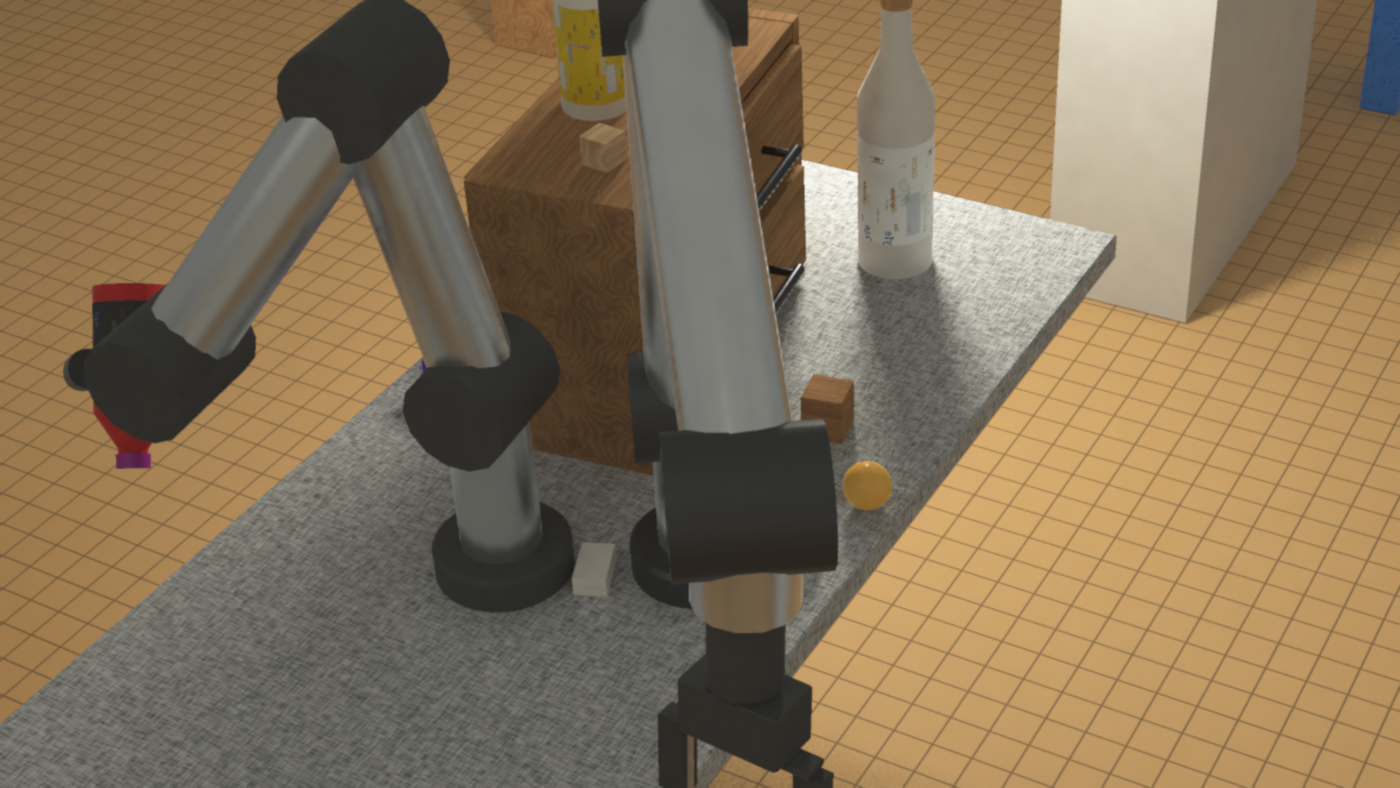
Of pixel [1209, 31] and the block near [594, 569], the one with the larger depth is pixel [1209, 31].
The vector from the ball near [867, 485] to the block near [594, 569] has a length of 0.8 feet.
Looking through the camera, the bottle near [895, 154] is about 7.0 feet away.
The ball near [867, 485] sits 6.2 feet from the camera.
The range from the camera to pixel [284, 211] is 5.3 feet.
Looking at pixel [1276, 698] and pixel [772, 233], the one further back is pixel [1276, 698].
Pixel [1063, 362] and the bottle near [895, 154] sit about 3.5 feet from each other.
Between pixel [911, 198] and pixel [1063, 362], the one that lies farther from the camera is pixel [1063, 362].
